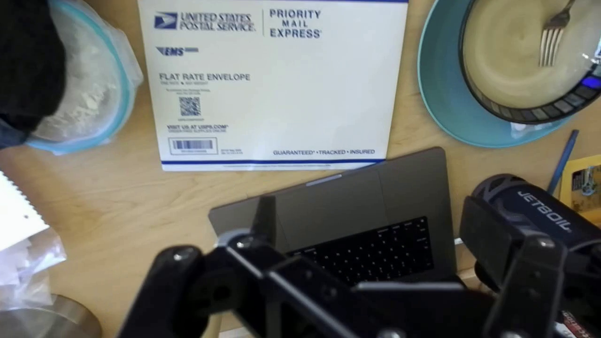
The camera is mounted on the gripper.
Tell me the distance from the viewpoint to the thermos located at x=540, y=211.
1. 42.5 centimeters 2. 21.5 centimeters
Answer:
1
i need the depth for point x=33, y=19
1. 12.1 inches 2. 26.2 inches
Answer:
1
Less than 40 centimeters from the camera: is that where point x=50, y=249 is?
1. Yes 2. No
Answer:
2
